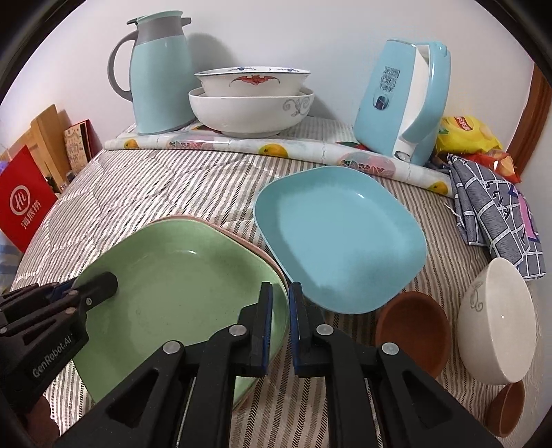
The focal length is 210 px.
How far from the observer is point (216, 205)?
0.211 metres

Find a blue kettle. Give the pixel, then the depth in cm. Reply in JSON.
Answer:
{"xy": [404, 103], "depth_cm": 21.4}

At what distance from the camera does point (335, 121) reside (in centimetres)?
37.8

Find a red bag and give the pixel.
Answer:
[24,203]

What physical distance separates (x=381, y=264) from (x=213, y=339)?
0.509 feet

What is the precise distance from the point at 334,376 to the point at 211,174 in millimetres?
243

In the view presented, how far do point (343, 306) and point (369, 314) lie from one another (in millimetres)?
36

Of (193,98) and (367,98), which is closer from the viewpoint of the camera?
(193,98)

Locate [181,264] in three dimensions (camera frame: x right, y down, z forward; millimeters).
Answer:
(-80, 23, 157)

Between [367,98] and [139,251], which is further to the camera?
[367,98]

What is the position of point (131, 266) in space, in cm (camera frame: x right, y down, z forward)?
(-12.4, 2.6, 14.4)

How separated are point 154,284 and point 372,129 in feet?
1.119

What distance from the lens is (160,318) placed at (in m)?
0.132

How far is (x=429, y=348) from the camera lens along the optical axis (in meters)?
0.115

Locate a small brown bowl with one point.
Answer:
(507,410)

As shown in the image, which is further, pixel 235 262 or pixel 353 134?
pixel 353 134

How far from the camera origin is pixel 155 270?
5.92 inches

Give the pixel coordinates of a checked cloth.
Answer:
(497, 207)

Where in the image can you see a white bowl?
[493,327]

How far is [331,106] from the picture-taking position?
37.0cm

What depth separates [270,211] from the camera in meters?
0.189

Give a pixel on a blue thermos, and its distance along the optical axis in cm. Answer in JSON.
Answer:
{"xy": [159, 76], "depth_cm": 23.1}

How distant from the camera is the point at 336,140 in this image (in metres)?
0.319
